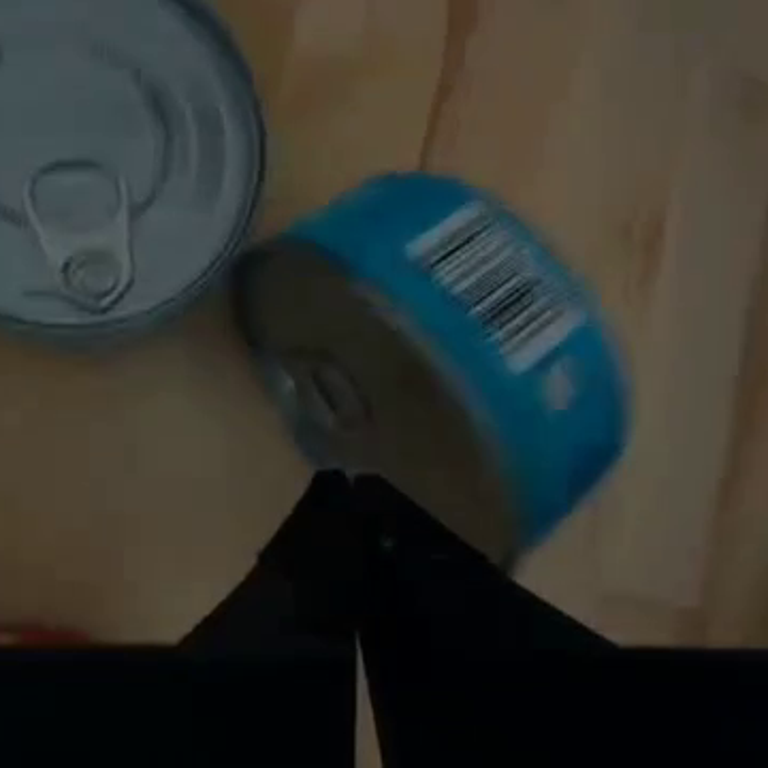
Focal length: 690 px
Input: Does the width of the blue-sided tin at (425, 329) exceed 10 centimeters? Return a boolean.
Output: false
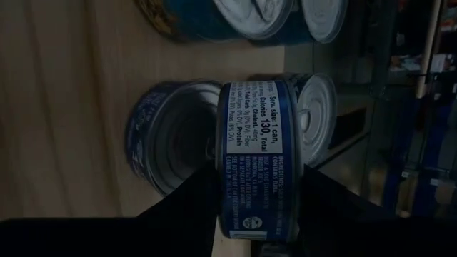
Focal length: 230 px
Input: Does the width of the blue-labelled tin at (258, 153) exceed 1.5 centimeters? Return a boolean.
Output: true
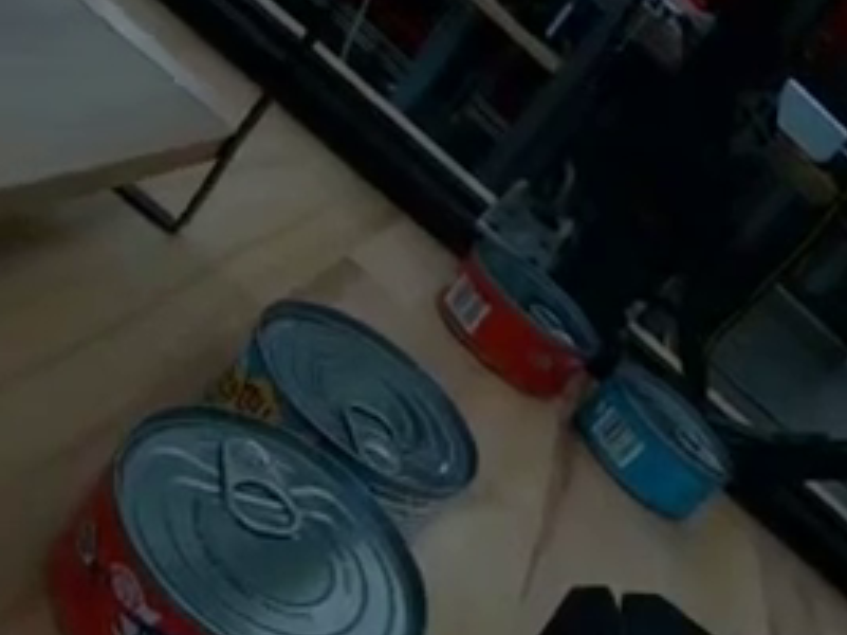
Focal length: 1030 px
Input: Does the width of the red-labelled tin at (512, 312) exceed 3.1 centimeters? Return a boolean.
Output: true
